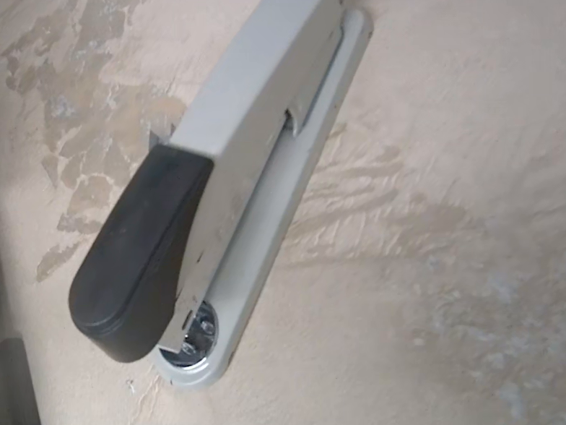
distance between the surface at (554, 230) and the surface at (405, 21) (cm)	9.0
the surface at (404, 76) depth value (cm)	20.5
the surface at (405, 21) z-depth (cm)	21.2
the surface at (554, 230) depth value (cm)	17.1
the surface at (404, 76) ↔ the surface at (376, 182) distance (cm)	3.8
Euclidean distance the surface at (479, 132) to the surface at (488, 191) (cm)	2.0
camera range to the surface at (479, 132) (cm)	18.9
